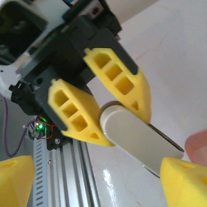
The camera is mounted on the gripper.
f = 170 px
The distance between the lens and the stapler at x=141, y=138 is one hundred ten millimetres.
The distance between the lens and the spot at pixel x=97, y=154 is three hundred fifty-four millimetres.
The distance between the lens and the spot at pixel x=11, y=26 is eighty-four millimetres.
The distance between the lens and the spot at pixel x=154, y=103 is three hundred sixty-four millimetres.
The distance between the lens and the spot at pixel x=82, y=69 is one hundred sixty-eight millimetres.
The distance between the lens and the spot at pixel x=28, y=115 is five hundred thirty-six millimetres.
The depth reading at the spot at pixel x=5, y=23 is eighty-one millimetres.
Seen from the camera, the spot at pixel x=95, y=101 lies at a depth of one hundred sixty-two millimetres.
